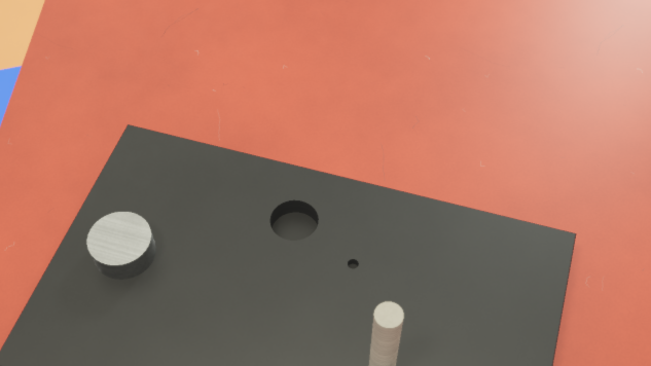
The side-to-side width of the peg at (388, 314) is 9 millimetres.
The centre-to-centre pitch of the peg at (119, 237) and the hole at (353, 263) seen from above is 83 millimetres.
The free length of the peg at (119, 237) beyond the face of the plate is 10 millimetres.
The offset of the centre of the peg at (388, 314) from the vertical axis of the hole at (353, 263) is 43 millimetres.
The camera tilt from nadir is 36°.
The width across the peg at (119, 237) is 23 millimetres.
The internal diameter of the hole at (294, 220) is 18 millimetres.
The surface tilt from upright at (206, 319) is 90°.
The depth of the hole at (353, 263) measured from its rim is 3 millimetres.
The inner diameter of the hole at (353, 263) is 4 millimetres.
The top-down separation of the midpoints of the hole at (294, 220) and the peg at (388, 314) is 68 millimetres.
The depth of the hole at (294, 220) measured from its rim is 8 millimetres.
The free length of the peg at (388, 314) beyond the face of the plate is 41 millimetres.
